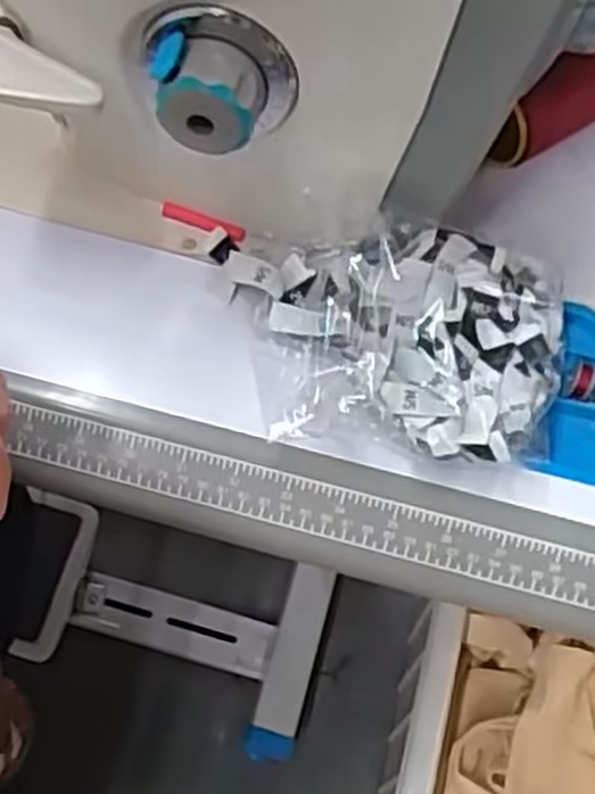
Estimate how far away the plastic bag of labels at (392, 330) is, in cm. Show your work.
Edge pixels: (257, 347), (562, 347)
True size ≈ 14.5 cm
Size in the image = 562 - 257 = 305 px
Focal length ≈ 910 px
Distance = focal length · true size / size in the image = 910 · 14.5 / 305 = 43.3 cm
